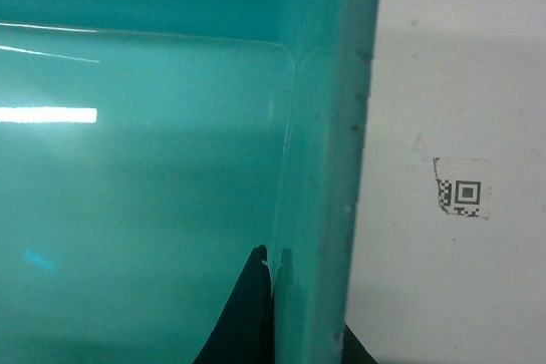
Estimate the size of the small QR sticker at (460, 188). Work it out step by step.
Actual span: about 1.9 cm
Edges: (460, 215), (462, 160)
Apparent span = sqrt((462 - 460)^2 + (215 - 160)^2) = 55 px
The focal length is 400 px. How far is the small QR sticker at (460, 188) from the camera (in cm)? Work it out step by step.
Depth = focal length * actual span / apparent span = 400 * 1.9 / 55 = 13.8 cm
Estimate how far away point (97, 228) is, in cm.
14.0
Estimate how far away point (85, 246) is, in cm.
14.1
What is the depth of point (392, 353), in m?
0.134
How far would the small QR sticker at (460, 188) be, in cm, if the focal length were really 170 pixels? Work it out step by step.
Depth = focal length * actual span / apparent span = 170 * 1.9 / 55 = 5.9 cm
